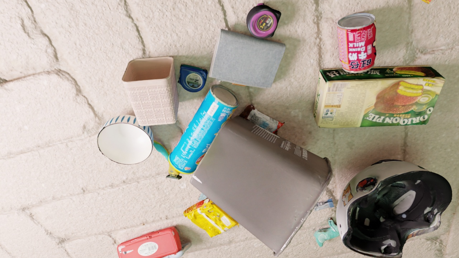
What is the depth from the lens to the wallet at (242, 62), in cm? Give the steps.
Edge pixels: (213, 53), (278, 68)
True size across the view ≈ 13.1 cm
Size in pixels = √((278 − 213)² + (68 − 53)²) = 67 px
Focal length ≈ 330 px
Distance from the camera = focal length × true size ÷ size in pixels = 330 × 13.1 ÷ 67 = 64.5 cm
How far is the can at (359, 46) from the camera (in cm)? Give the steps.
Edge pixels: (355, 13), (359, 72)
True size across the view ≈ 11.2 cm
Size in pixels = √((359 − 355)² + (72 − 13)²) = 59 px
Distance from the camera = focal length × true size ÷ size in pixels = 330 × 11.2 ÷ 59 = 62.6 cm
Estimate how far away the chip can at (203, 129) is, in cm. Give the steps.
Edge pixels: (229, 89), (177, 172)
True size across the view ≈ 21.5 cm
Size in pixels = √((229 − 177)² + (172 − 89)²) = 98 px
Distance from the camera = focal length × true size ÷ size in pixels = 330 × 21.5 ÷ 98 = 72.4 cm
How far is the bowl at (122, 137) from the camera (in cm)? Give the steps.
Edge pixels: (97, 139), (153, 139)
True size across the view ≈ 12.5 cm
Size in pixels = 153 − 97 = 56 px
Distance from the camera = focal length × true size ÷ size in pixels = 330 × 12.5 ÷ 56 = 73.7 cm
